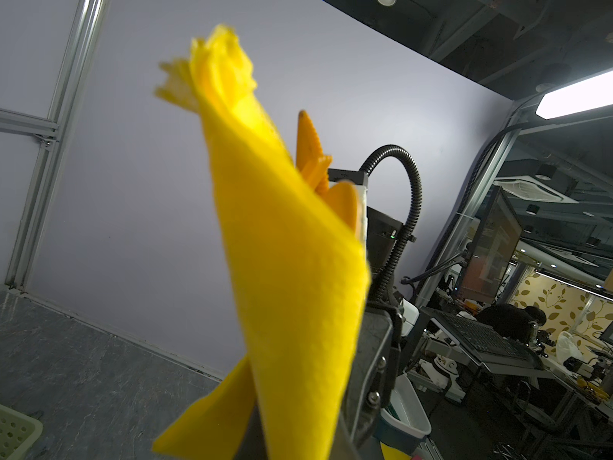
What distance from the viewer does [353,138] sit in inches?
26.80

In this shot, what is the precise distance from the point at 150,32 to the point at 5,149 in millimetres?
403

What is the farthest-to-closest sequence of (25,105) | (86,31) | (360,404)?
(86,31) > (25,105) > (360,404)

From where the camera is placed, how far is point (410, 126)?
69.1cm

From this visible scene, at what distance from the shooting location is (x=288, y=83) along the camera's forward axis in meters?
0.643

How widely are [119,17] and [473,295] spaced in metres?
1.053

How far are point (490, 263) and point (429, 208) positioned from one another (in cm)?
18.6

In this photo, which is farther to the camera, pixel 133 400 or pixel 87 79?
pixel 87 79

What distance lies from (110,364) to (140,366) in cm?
6.3

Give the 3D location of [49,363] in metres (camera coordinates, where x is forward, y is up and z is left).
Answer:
(0.499, -0.258, 0.531)

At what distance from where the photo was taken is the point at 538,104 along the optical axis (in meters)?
0.626

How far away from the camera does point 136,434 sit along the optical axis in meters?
0.469

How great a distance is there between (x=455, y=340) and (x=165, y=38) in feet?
3.185

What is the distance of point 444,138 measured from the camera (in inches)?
27.74

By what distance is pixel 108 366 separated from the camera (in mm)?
555

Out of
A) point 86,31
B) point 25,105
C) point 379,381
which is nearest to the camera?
point 379,381

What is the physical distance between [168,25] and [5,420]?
0.765m

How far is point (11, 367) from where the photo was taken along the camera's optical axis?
18.14 inches

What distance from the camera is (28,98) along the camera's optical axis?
0.515m

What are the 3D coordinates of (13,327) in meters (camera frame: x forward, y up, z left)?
(0.524, -0.200, 0.644)

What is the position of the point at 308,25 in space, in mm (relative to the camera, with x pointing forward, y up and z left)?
(629, 468, -2)

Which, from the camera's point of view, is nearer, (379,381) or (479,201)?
(379,381)

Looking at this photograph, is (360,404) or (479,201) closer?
(360,404)
